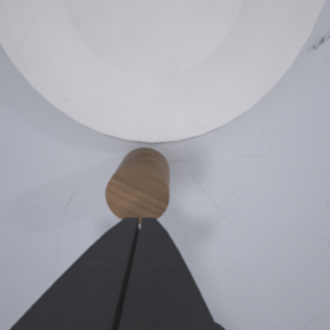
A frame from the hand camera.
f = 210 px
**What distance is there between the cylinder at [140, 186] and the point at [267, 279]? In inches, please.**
7.8 inches.

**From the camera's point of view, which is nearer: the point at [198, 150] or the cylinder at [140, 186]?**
The cylinder at [140, 186].

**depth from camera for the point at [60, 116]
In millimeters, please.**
185 millimeters.

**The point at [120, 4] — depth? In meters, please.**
0.153 meters.

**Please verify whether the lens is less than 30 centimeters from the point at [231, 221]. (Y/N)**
Y.

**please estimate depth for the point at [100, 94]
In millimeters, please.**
167 millimeters.

